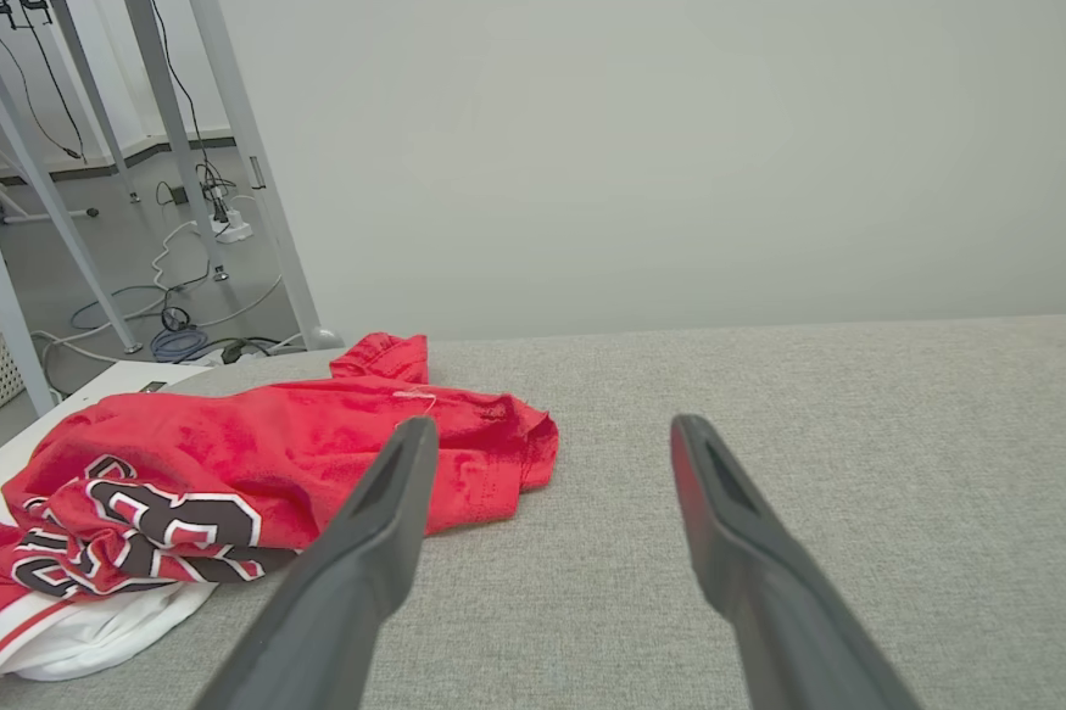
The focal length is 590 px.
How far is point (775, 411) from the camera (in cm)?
35.6
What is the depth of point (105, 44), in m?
2.518
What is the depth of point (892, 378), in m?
0.378
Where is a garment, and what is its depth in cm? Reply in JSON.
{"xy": [179, 490], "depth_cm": 25.9}
